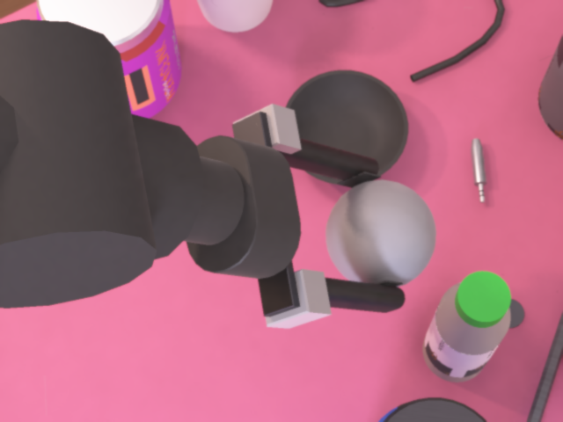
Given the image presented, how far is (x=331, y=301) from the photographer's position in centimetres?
64.5

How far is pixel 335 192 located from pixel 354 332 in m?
0.101

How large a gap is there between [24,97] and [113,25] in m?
0.274

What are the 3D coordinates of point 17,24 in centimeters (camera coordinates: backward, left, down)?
(-48.9, 10.9, -7.7)

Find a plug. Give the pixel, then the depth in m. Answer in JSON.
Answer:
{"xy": [478, 167], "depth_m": 0.821}

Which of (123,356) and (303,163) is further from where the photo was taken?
(123,356)

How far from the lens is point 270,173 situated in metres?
0.603

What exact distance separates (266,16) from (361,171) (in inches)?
8.47

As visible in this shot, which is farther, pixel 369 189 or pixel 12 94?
pixel 369 189

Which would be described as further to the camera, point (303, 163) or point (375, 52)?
point (375, 52)

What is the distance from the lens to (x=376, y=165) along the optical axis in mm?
716

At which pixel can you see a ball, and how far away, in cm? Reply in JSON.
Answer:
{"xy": [381, 233], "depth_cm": 68.2}

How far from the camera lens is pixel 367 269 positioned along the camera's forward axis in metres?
0.690

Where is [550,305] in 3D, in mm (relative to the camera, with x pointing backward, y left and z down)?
(-795, -181, 64)

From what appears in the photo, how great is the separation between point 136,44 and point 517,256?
293 mm

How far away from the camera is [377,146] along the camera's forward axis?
83.1 centimetres

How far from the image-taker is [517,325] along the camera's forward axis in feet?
2.585

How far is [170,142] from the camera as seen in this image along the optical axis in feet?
1.761

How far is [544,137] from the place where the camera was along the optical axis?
83.8 centimetres
